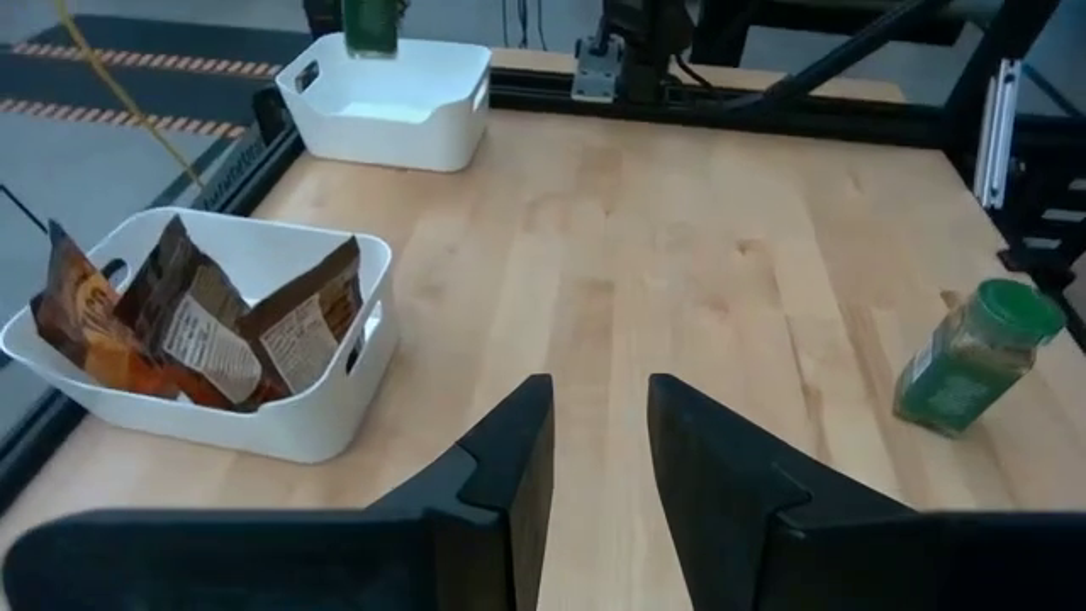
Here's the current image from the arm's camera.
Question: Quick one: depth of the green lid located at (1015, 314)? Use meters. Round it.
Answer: 0.31 m.

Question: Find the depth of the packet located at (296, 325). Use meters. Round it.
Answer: Roughly 0.30 m from the viewpoint.

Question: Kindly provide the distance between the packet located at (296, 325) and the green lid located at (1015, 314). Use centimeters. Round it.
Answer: Looks like 40 cm.

